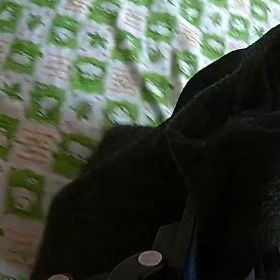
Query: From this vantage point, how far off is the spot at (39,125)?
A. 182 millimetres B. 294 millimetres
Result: B
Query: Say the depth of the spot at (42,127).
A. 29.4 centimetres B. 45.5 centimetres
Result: A
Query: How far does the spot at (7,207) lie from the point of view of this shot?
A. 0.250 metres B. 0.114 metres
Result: A
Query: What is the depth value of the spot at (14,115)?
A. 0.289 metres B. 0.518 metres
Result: A
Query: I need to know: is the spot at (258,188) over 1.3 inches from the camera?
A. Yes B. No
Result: A
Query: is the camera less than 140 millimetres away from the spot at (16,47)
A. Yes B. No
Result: B
